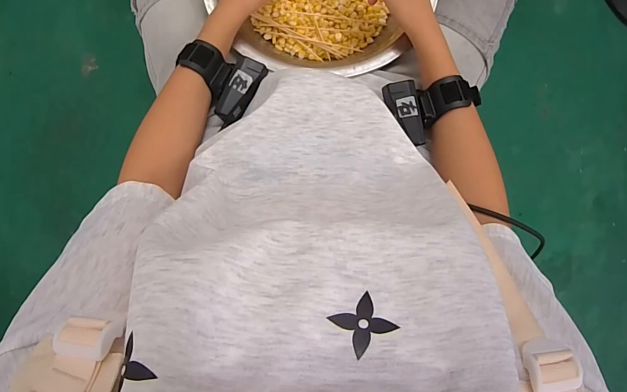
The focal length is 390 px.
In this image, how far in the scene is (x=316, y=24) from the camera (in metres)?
0.49

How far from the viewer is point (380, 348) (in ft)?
0.63

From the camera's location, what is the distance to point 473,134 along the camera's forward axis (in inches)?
14.23

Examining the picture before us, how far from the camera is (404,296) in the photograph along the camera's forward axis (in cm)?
21.0

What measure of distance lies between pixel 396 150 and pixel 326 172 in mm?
70

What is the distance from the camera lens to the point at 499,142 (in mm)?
1008

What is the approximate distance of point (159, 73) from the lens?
0.46m

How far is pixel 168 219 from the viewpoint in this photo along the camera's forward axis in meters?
0.25

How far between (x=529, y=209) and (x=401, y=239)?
0.98 metres

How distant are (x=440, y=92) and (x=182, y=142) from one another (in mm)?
260

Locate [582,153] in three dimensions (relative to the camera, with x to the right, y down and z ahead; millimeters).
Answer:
(850, -103, 1015)

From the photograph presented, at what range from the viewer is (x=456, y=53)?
433mm

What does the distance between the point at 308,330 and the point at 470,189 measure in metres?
0.23

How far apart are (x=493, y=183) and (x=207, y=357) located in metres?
0.30

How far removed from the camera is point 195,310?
17.9 centimetres

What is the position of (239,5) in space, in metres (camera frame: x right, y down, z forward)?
(-0.083, -0.211, 0.391)

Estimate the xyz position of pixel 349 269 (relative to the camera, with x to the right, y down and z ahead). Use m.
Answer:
(0.021, 0.042, 0.222)
